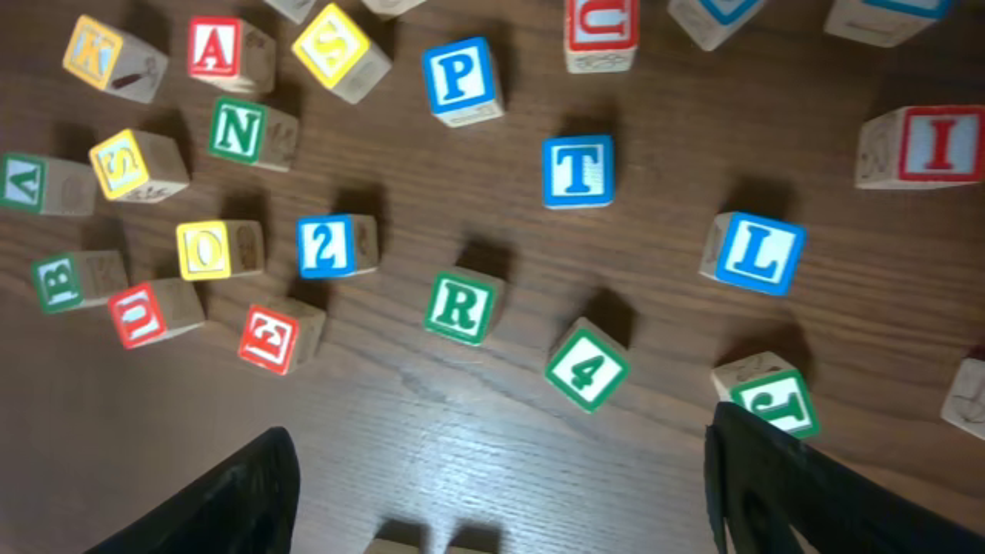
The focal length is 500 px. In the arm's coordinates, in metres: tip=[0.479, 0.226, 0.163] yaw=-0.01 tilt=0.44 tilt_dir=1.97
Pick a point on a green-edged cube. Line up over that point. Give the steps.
Green-edged cube: at (590, 359)
Where the gripper would land: (548, 333)
Gap right in the image: about 0.021 m
Gap up in the image: about -0.007 m
Image right, in the arm's axes = (cos(yaw), sin(yaw)) = (cos(-0.01), sin(-0.01)) = (1.000, -0.010)
Image up, in the arm's axes = (-sin(yaw), cos(yaw)) = (0.010, 1.000)
Move = gap right * image right + gap up * image up = 0.021 * (1.000, -0.010) + (-0.007) * (0.010, 1.000) = (0.021, -0.007) m
Goal = tip + move = (0.479, 0.226) + (0.021, -0.007) = (0.500, 0.219) m
Length of the move = sqrt(0.021^2 + (-0.007)^2) = 0.022 m
Lined up before moving (within 0.02 m)? 0.022 >= 0.02, so no
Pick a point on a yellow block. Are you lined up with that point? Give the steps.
Yellow block: at (330, 46)
Where the gripper would land: (548, 333)
Gap right in the image: about -0.102 m
Gap up in the image: about 0.140 m
Image right, in the arm's axes = (cos(yaw), sin(yaw)) = (cos(-0.01), sin(-0.01)) = (1.000, -0.010)
Image up, in the arm's axes = (-sin(yaw), cos(yaw)) = (0.010, 1.000)
Move = gap right * image right + gap up * image up = -0.102 * (1.000, -0.010) + 0.140 * (0.010, 1.000) = (-0.101, 0.141) m
Goal = tip + move = (0.479, 0.226) + (-0.101, 0.141) = (0.378, 0.367) m
Length of the move = sqrt((-0.101)^2 + 0.141^2) = 0.173 m
Lined up (within 0.02 m)? 0.173 >= 0.02, so no
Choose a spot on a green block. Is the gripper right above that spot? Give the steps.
Green block: at (237, 116)
Where the gripper would land: (548, 333)
Gap right in the image: about -0.154 m
Gap up in the image: about 0.110 m
Image right, in the arm's axes = (cos(yaw), sin(yaw)) = (cos(-0.01), sin(-0.01)) = (1.000, -0.010)
Image up, in the arm's axes = (-sin(yaw), cos(yaw)) = (0.010, 1.000)
Move = gap right * image right + gap up * image up = -0.154 * (1.000, -0.010) + 0.110 * (0.010, 1.000) = (-0.153, 0.112) m
Goal = tip + move = (0.479, 0.226) + (-0.153, 0.112) = (0.326, 0.338) m
Length of the move = sqrt((-0.153)^2 + 0.112^2) = 0.190 m
Lined up (within 0.02 m)? 0.190 >= 0.02, so no
